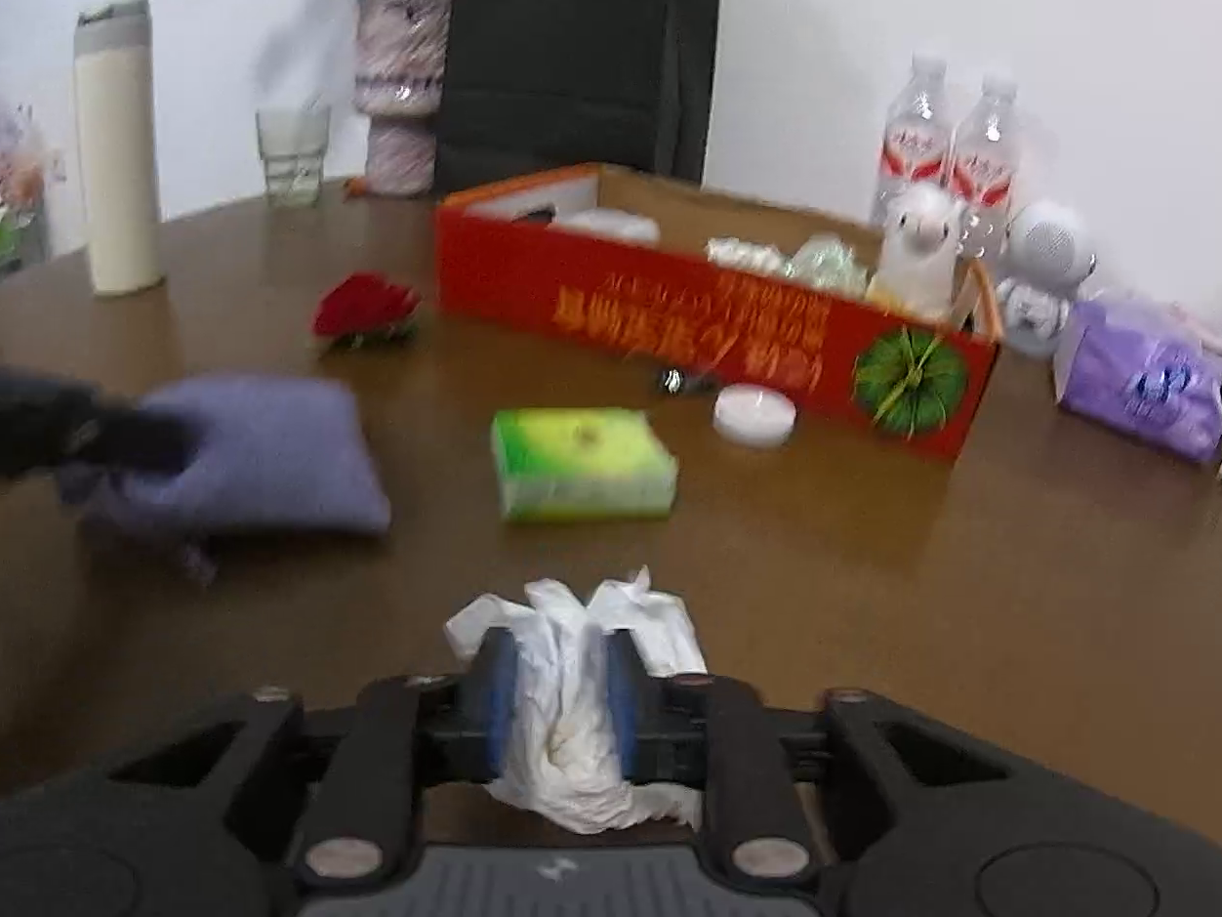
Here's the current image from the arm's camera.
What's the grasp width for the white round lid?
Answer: About 0.040 m.
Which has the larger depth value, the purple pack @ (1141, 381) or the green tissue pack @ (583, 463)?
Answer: The farther one is the purple pack.
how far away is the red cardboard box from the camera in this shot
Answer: About 0.362 m.
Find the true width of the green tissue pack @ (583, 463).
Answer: 0.069 m, roughly.
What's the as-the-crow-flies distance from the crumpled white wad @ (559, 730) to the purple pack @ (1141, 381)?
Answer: The distance is about 0.478 m.
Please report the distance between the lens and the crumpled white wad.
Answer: Its depth is about 0.123 m.
